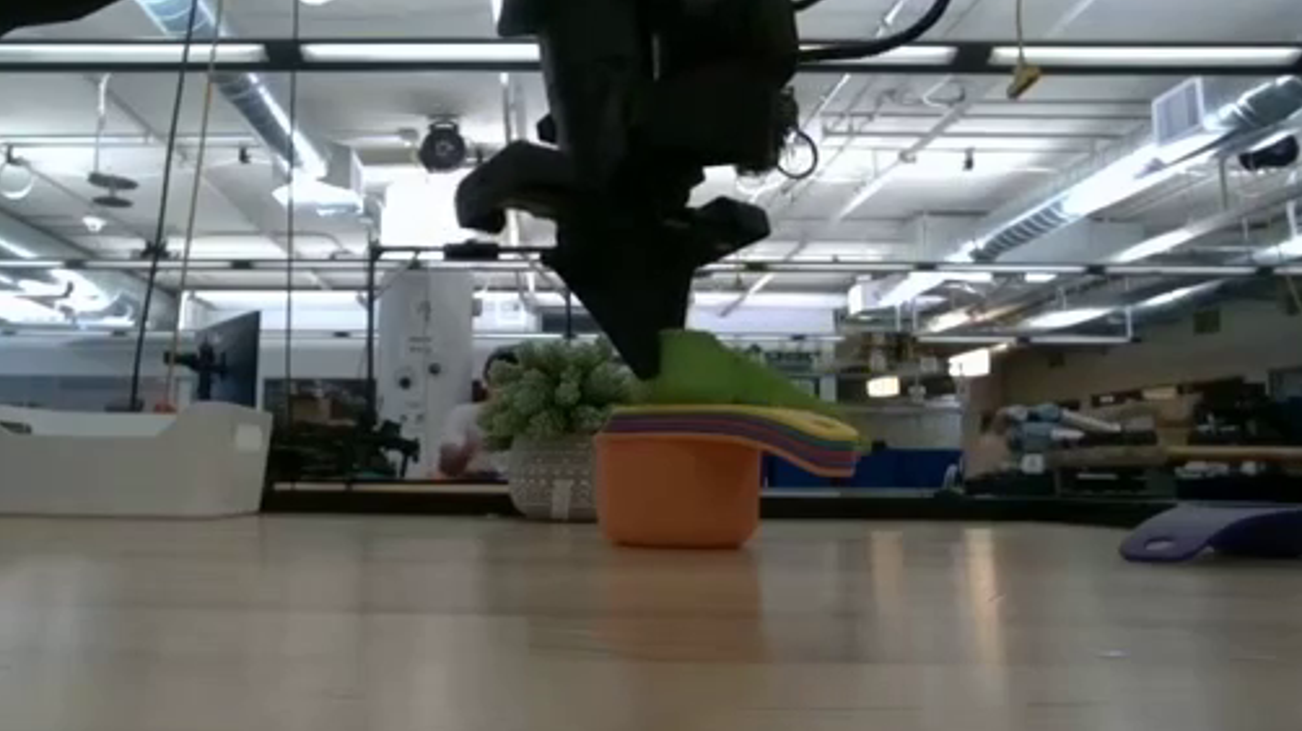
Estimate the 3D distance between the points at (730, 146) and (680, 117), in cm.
2.6
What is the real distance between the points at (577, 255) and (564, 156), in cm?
6.1
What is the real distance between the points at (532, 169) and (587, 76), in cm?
9.7
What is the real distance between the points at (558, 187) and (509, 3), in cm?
14.0
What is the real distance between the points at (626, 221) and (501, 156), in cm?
6.4
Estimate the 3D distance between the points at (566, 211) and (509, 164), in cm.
4.8
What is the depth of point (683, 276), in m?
0.42
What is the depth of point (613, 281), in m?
0.41
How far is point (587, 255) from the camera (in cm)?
41.2
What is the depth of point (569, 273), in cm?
41.9
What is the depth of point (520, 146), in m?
0.35
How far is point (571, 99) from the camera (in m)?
0.42
